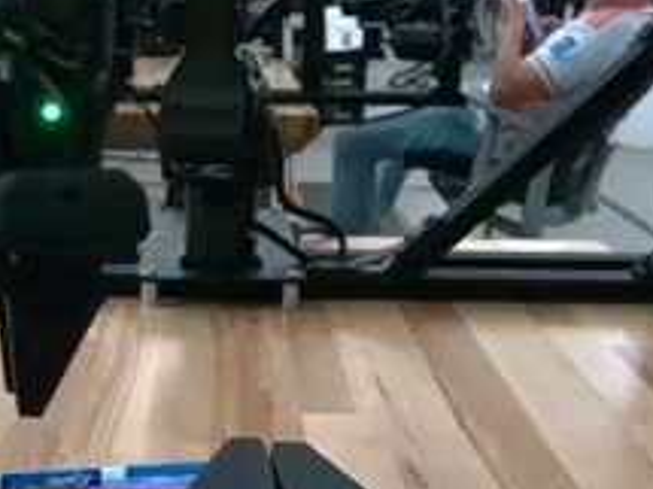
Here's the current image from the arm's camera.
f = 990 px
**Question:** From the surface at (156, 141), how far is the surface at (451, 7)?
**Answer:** 106 cm.

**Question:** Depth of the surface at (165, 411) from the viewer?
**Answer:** 56 cm.

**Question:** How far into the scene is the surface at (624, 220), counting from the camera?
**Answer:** 323 cm.

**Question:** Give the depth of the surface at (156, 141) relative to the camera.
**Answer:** 73 cm.

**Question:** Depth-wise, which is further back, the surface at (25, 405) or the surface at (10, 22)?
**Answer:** The surface at (25, 405).

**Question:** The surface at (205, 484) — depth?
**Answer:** 9 cm.

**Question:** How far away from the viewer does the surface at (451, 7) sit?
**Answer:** 169 cm.

